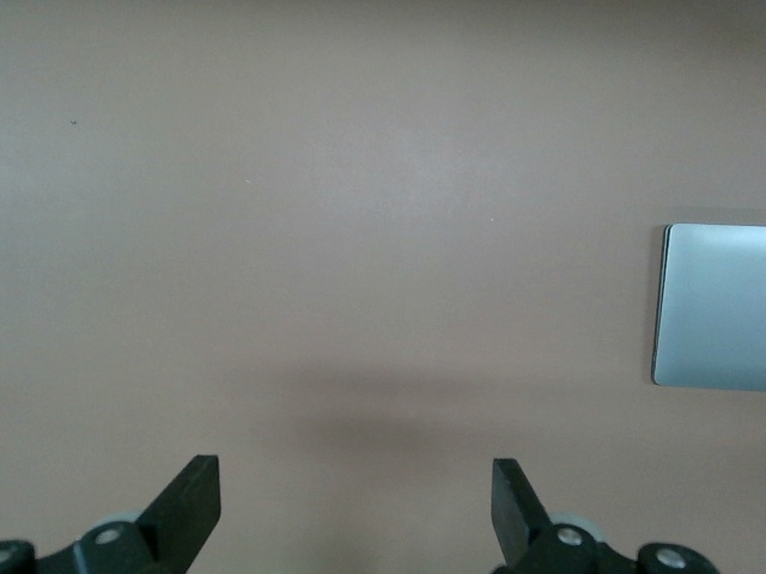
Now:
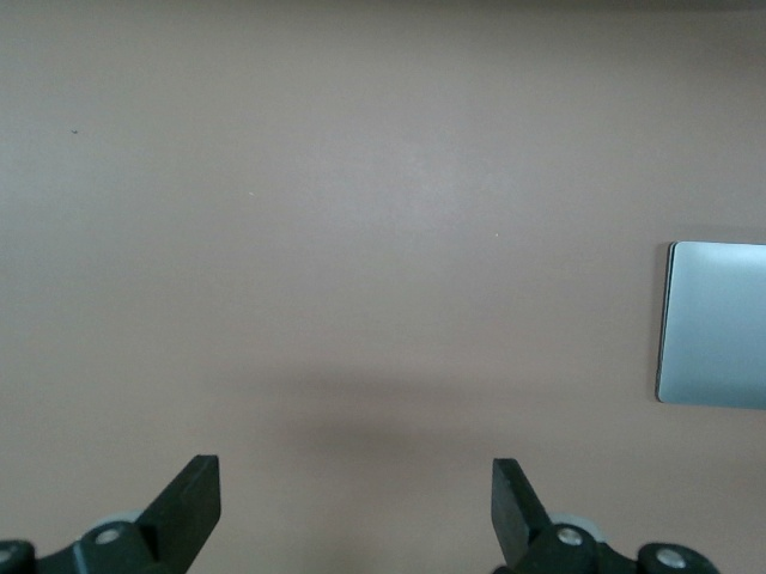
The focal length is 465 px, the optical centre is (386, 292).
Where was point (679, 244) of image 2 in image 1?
[674, 226]
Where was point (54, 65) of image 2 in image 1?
[52, 56]
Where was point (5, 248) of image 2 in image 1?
[8, 238]
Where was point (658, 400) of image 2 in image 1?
[655, 382]
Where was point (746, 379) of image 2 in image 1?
[742, 361]
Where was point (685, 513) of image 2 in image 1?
[681, 494]
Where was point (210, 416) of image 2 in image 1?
[210, 402]
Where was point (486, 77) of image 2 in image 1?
[480, 61]
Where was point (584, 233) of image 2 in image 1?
[579, 217]
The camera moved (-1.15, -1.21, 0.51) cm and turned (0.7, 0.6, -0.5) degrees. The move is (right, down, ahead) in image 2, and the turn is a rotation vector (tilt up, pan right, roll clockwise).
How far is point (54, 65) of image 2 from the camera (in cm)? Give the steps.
Match in image 1: (52, 56)
Lens distortion: small
Without the rotation = (52, 56) rotated by (-0.7, -0.6, 0.5) degrees = (49, 58)
Disparity in y = 58 - 65 = -7 px, too small to triangulate
Estimated depth ~ 62.4 cm
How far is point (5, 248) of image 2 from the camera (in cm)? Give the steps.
Match in image 1: (8, 238)
Lens distortion: small
Without the rotation = (8, 238) rotated by (-0.7, -0.6, 0.5) degrees = (1, 240)
Disparity in y = 240 - 248 = -8 px, too small to triangulate
Estimated depth ~ 64.2 cm
